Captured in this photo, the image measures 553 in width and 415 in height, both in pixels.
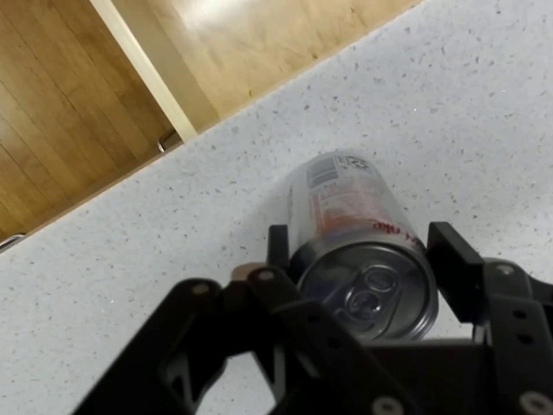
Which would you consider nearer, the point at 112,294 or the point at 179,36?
the point at 112,294

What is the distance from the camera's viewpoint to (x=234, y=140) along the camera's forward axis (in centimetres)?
24.2

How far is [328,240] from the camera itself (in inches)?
6.00

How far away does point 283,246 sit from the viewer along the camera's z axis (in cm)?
14.5

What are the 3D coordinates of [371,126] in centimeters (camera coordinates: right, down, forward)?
(5.4, -4.6, 23.9)

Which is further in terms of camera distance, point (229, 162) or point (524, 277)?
point (229, 162)

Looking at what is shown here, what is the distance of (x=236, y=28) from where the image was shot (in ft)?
1.196

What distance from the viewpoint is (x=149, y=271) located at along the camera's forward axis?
0.912ft

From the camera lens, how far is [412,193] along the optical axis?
0.842 ft

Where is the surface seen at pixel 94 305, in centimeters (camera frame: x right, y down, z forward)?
(-12.4, 6.7, 28.9)

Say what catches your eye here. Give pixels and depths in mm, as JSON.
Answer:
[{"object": "silver soda can", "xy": [353, 213], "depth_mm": 163}]

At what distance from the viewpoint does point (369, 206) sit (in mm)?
168

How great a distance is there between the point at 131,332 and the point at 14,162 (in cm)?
113.9

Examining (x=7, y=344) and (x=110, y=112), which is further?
(x=110, y=112)

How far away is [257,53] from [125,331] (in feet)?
0.819

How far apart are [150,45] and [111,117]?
3.011 feet

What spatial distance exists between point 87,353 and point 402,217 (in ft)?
0.822

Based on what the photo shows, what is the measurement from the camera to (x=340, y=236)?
0.151 m
